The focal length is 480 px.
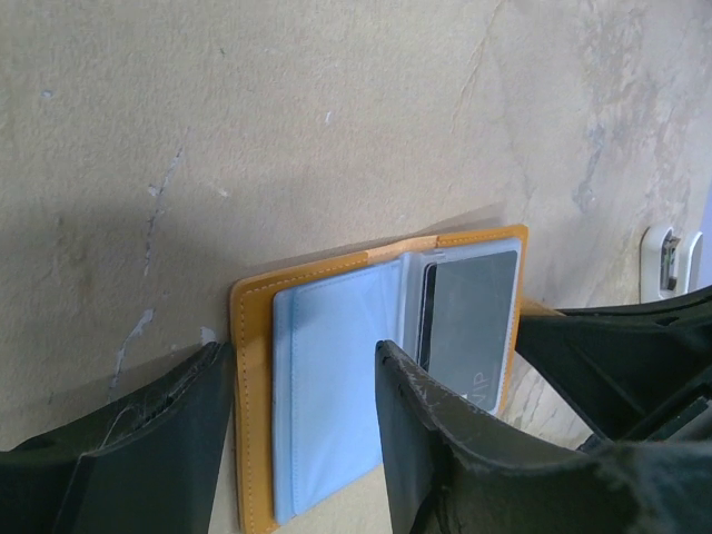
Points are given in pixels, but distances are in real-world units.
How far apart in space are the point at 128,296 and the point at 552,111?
23.7 cm

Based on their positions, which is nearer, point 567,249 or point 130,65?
point 130,65

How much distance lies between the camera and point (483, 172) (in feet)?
0.76

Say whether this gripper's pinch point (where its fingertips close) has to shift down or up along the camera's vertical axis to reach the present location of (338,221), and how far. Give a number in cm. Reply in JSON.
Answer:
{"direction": "up", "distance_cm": 4.3}

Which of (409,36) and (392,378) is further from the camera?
(409,36)

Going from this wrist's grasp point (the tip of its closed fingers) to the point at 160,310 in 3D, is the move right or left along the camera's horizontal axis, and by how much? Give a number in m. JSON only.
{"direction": "left", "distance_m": 0.039}

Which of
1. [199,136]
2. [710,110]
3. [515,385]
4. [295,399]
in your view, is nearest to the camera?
[199,136]

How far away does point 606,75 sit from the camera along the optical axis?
0.989ft

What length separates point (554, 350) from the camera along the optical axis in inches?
10.03

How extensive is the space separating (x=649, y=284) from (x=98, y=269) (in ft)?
1.56

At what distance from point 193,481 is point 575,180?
286 millimetres

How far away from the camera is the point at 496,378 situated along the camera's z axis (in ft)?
0.82

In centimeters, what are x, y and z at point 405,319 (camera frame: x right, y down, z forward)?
(2.0, 2.2, 20.3)

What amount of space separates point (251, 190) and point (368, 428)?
0.376ft

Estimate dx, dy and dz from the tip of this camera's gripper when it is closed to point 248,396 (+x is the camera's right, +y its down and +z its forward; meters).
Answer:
(-0.019, 0.017, 0.010)

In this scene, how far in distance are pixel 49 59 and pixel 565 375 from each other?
25.5cm

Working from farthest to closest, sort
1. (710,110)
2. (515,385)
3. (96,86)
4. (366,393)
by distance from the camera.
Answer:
(710,110)
(515,385)
(366,393)
(96,86)

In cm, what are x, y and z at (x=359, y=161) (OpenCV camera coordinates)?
(0.1, -3.8, 17.3)

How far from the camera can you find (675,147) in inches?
17.28

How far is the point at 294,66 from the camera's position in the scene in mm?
145

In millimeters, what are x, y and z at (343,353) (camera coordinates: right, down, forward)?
(-5, 33, 182)

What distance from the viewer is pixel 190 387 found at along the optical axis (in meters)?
0.10

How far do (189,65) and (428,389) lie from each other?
0.329 ft

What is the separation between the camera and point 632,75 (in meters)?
0.33

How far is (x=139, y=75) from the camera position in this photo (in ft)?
0.38

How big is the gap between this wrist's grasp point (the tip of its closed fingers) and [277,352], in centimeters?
1.6

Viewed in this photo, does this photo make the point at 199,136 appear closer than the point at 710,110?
Yes
